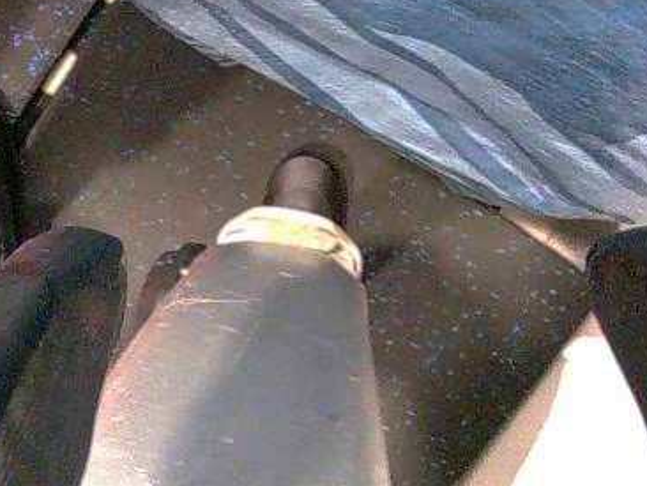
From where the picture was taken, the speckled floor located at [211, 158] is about 23.7 inches away.
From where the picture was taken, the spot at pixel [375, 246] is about 24.2 inches away.
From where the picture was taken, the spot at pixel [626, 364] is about 4.0 inches away.
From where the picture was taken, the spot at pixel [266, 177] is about 23.8 inches away.
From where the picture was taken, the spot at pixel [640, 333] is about 3.7 inches away.
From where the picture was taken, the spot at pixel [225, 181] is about 23.9 inches away.
